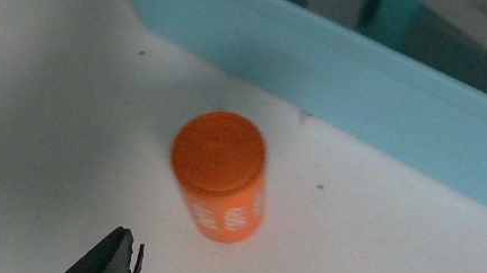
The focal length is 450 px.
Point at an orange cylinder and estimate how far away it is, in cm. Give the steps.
Position in the image: (218, 150)
Endpoints: (176, 177), (264, 177)
Span in the image = 264 - 176 = 88 px
Actual span ≈ 4.0 cm
Distance from the camera = focal length × actual span / span in the image = 450 × 4.0 / 88 = 20.5 cm
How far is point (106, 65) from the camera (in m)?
0.33
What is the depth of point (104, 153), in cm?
29.7
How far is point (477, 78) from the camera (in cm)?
26.1
